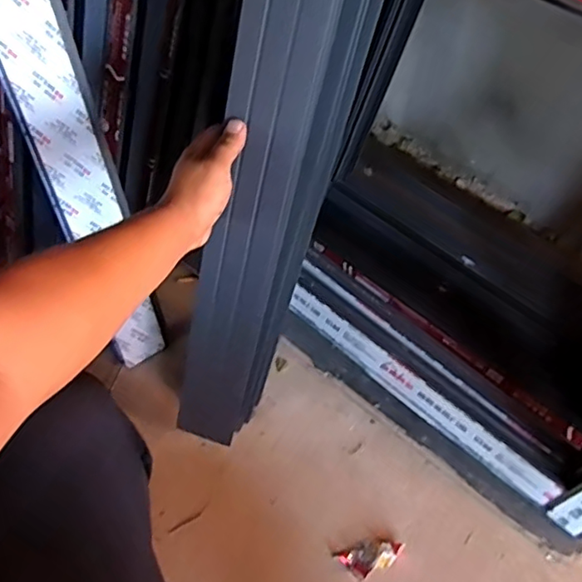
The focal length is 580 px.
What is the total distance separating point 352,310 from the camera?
102.6 centimetres

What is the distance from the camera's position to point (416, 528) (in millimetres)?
948

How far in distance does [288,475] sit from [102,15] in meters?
0.759

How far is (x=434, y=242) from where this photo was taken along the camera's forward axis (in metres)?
1.136

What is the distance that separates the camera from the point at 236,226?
69.1 cm

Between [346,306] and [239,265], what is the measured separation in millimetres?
355

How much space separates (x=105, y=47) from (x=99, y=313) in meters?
0.525

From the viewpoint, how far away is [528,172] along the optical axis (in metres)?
1.139

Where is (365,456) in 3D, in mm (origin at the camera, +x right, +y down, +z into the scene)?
(118, 268, 993)

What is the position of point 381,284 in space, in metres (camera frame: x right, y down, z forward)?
(0.162, -0.015, 1.093)

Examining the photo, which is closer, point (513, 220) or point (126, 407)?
point (126, 407)

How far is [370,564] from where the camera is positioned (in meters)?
0.905

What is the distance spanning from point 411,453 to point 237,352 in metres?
0.383

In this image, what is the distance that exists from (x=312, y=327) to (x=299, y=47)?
604 mm

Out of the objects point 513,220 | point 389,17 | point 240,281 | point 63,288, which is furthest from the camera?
point 513,220

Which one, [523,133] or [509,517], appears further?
[523,133]

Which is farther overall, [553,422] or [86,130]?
[553,422]

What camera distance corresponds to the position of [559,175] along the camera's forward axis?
1.097 meters

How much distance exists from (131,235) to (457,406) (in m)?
0.615

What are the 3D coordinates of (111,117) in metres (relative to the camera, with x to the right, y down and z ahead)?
(-0.288, -0.278, 0.893)

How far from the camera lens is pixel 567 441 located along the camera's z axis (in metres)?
0.963

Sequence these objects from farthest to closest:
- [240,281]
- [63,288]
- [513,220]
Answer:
[513,220]
[240,281]
[63,288]

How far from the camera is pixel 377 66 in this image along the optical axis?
38.76 inches
